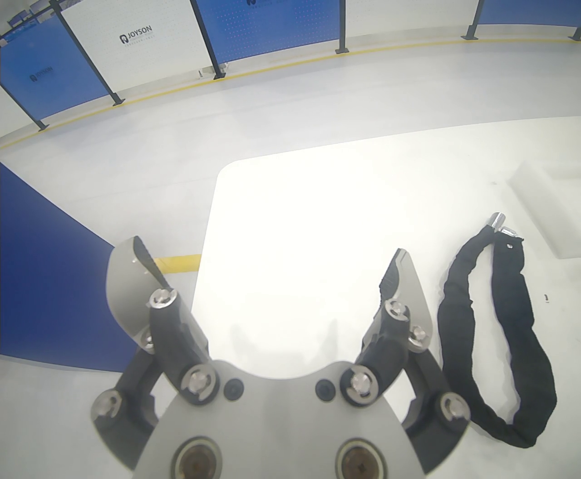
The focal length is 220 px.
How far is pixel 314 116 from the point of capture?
177.1cm

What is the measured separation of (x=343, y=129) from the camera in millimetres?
1626

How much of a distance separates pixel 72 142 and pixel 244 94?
6.922ft

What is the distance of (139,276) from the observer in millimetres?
87

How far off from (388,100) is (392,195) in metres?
1.88

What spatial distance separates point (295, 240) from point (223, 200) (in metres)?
0.18

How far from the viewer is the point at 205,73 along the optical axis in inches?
103.76

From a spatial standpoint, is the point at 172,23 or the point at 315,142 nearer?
the point at 315,142

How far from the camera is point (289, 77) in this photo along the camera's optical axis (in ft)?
7.40

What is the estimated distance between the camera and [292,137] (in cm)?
166.4

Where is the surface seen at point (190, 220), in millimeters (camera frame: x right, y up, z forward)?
(-574, 127, 1369)

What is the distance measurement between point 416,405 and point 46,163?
11.693ft

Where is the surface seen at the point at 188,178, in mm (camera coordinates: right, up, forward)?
(-694, 459, 1601)

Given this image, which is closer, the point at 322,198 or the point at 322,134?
the point at 322,198

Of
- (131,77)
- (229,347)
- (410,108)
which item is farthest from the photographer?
(131,77)

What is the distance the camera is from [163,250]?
1.28 metres

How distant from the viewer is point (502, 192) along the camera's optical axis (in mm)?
347

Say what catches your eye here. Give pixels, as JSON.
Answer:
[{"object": "chain", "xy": [457, 290]}]
